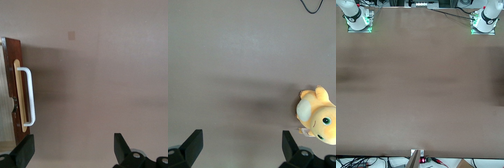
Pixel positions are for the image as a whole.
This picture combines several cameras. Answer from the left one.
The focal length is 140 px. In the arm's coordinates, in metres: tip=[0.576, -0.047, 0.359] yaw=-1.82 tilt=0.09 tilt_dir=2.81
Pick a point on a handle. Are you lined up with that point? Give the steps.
Handle: pixel (30, 96)
Where the gripper would land: (80, 76)
Gap right in the image: about -0.134 m
Gap up in the image: about -0.028 m
Image right, in the arm's axes = (cos(yaw), sin(yaw)) = (cos(-1.82), sin(-1.82)) = (-0.247, -0.969)
Image up, in the arm's axes = (-sin(yaw), cos(yaw)) = (0.969, -0.247)
Move = gap right * image right + gap up * image up = -0.134 * (-0.247, -0.969) + (-0.028) * (0.969, -0.247) = (0.006, 0.137) m
Goal = tip + move = (0.576, -0.047) + (0.006, 0.137) = (0.582, 0.090) m
Distance to move = sqrt(0.006^2 + 0.137^2) = 0.137 m
Lined up (within 0.02 m)? 0.137 >= 0.02, so no
